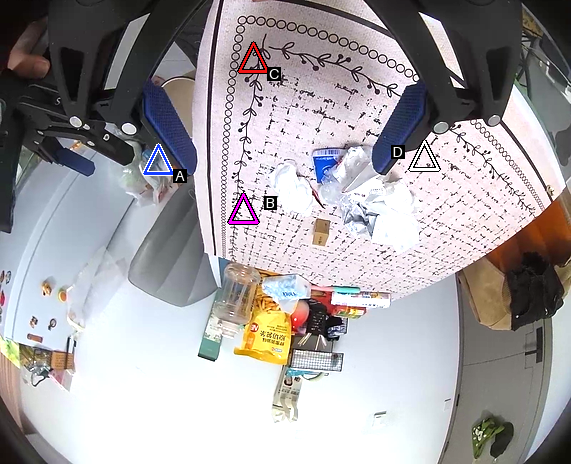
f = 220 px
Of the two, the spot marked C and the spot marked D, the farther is the spot marked D.
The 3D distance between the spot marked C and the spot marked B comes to 28.9 cm.
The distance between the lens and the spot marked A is 98.0 cm.
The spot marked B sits 42.8 cm from the camera.
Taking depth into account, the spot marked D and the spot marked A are 118.0 cm apart.
